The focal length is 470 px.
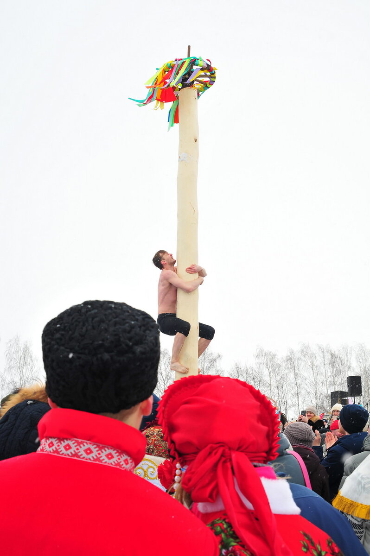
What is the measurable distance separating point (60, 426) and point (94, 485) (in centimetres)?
17

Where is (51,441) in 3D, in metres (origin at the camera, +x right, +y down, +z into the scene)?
(-0.34, 0.42, 1.21)

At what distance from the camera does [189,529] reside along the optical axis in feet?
3.69

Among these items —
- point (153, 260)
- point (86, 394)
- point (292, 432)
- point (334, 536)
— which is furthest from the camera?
point (153, 260)

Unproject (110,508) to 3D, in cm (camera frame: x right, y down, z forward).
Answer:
(-17, 54, 109)

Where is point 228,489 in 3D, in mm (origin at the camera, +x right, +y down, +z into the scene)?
(136, 657, 1461)

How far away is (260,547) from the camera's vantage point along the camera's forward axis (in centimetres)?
133

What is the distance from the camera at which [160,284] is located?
586 cm

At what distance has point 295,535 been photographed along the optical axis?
1.48m

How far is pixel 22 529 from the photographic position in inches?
41.8

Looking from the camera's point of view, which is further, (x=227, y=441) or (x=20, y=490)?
(x=227, y=441)

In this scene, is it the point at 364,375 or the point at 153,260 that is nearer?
the point at 153,260

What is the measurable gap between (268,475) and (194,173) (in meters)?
4.90

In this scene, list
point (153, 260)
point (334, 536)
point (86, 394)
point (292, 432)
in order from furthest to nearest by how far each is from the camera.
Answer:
point (153, 260) → point (292, 432) → point (334, 536) → point (86, 394)

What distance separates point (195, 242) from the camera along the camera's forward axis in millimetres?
5824

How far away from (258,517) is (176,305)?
442 centimetres

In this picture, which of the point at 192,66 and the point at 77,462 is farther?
the point at 192,66

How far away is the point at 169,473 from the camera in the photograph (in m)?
1.81

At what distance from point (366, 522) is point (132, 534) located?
79.6 inches

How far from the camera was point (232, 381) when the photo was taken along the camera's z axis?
5.63 feet

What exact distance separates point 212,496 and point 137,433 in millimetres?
427

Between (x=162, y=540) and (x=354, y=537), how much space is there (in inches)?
44.7

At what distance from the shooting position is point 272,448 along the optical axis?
1685 millimetres
